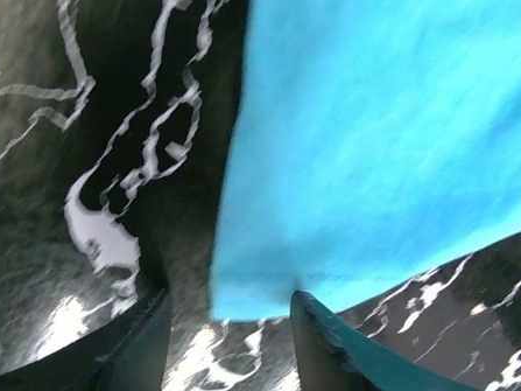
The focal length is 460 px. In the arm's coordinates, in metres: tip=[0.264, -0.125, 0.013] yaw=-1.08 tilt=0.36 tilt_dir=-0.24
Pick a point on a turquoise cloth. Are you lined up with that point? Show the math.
Turquoise cloth: pixel (422, 118)
Where the gripper would land: (224, 293)
Error right in the image ≈ 0.057 m
Error up in the image ≈ 0.058 m
Image right, in the arm's axes = (cos(yaw), sin(yaw)) = (cos(-1.08), sin(-1.08)) = (0.471, -0.882)
Image up, in the arm's axes = (-sin(yaw), cos(yaw)) = (0.882, 0.471)
Move = error right × image right + error up × image up = 0.057 × (0.471, -0.882) + 0.058 × (0.882, 0.471) = (0.078, -0.023) m
Goal = tip + move = (0.264, -0.125) + (0.078, -0.023) = (0.342, -0.148) m
Distance to move = √(0.078² + (-0.023)²) = 0.081 m
Lined up (within 0.02 m)? 0.081 ≥ 0.02, so no
